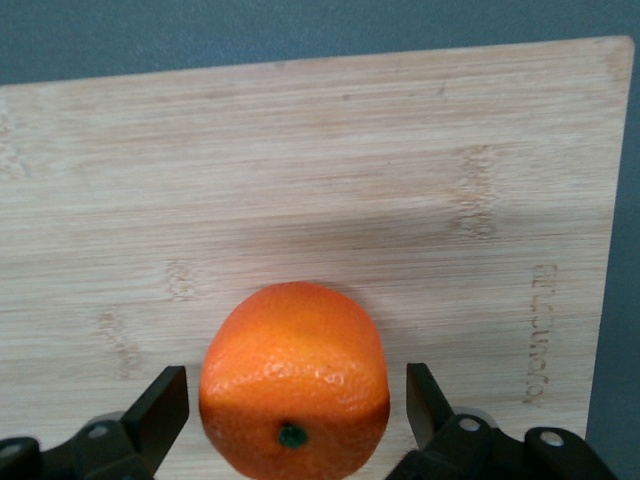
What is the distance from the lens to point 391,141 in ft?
0.484

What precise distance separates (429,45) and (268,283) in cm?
11.5

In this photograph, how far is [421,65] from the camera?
5.55 inches

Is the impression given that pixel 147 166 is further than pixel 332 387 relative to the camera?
Yes

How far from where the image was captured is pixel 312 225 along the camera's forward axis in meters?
0.156

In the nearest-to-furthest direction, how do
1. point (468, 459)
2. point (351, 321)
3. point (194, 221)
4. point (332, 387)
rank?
point (468, 459), point (332, 387), point (351, 321), point (194, 221)

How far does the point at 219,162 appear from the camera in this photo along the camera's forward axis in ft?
0.496

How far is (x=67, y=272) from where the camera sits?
165mm

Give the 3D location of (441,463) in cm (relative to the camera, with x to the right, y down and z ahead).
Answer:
(2.6, 4.8, 8.4)

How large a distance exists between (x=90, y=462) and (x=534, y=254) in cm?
16.3

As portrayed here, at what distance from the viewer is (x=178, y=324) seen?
17.0 cm

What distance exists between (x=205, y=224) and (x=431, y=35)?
116 millimetres

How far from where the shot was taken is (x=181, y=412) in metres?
0.145

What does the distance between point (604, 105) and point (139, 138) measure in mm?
176

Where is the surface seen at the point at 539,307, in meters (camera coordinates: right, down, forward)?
(0.092, 0.027, 0.163)

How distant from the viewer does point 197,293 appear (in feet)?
0.543

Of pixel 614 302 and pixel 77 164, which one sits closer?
pixel 77 164

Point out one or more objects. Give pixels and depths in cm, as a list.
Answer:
- board (400, 200): 15.3 cm
- orange (293, 378): 11.5 cm
